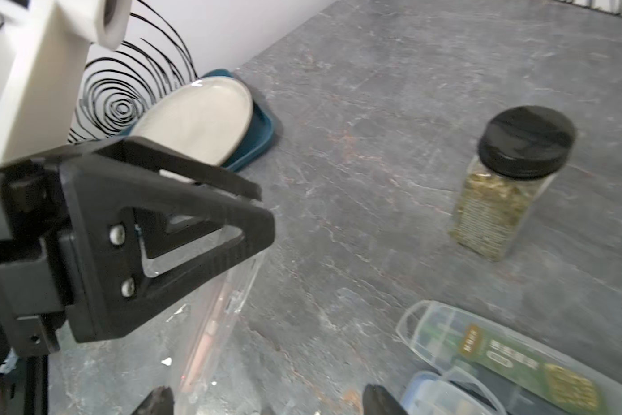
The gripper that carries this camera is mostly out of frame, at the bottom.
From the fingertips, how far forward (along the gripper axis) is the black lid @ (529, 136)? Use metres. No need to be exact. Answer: It's 0.11 m.
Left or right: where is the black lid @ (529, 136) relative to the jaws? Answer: I'm going with right.
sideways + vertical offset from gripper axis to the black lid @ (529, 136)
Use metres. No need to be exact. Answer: You'd move 0.14 m to the right and 0.06 m up.
